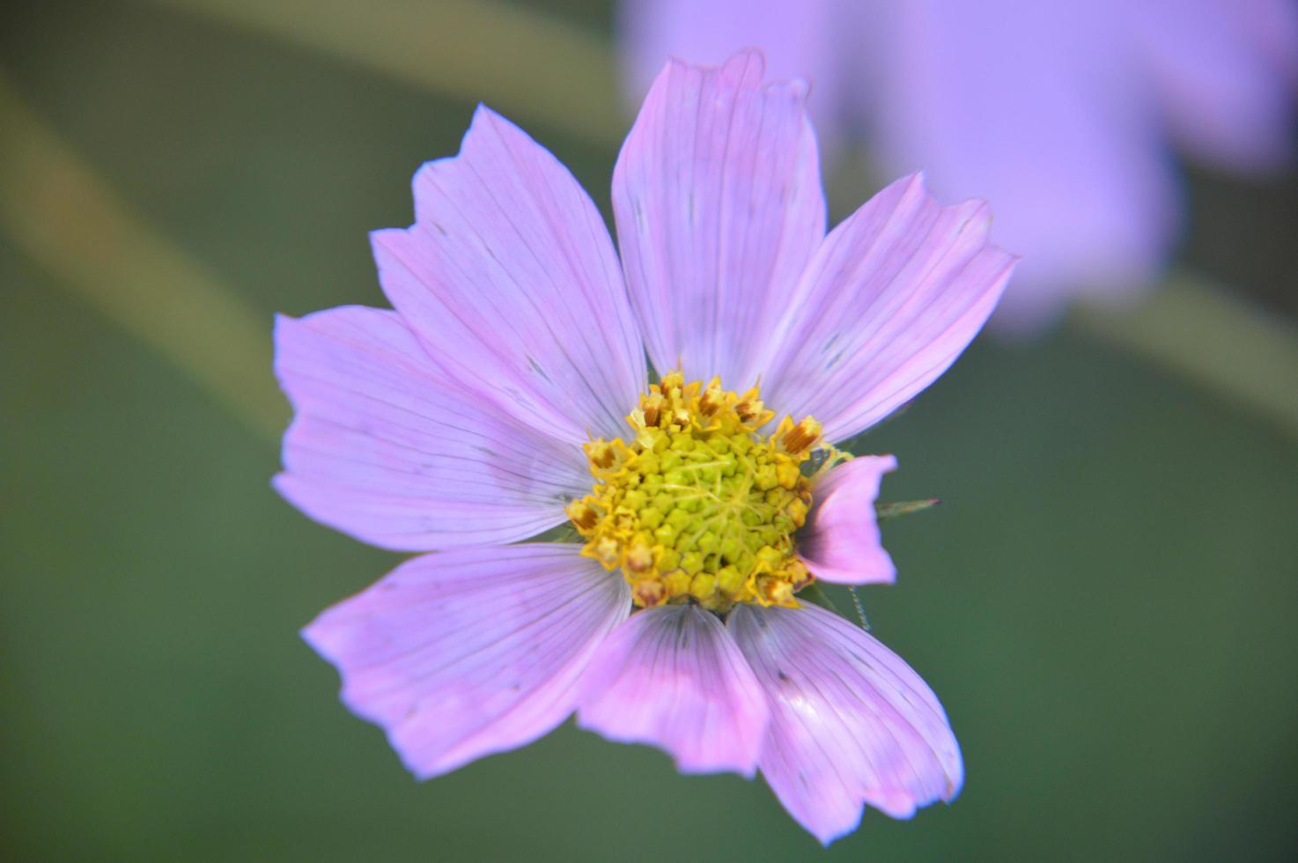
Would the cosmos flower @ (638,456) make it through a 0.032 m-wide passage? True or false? false
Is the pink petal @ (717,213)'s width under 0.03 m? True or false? true
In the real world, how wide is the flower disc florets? 0.015 m
